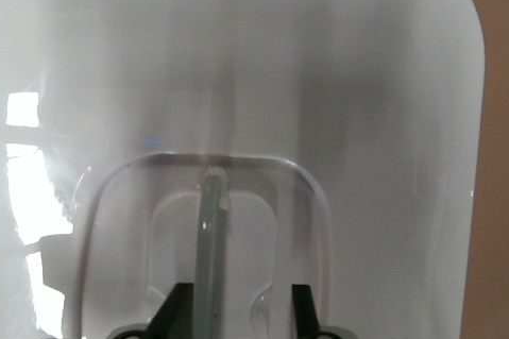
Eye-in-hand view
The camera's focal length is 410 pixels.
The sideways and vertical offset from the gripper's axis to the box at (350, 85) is 4 centimeters to the right and 9 centimeters up.
